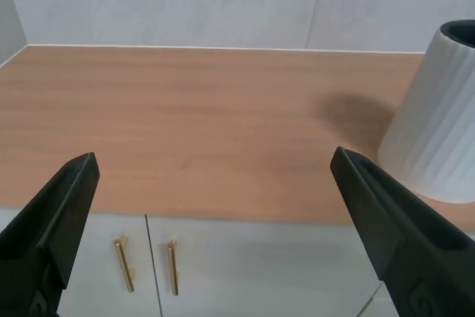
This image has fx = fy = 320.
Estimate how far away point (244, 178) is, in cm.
46.3
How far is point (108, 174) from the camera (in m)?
0.469
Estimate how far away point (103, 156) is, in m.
0.500
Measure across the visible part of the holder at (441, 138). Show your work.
Actual size ≈ 22.5 cm
Edge pixels: (441, 25), (441, 201)
Apparent size = 201 - 25 = 176 px
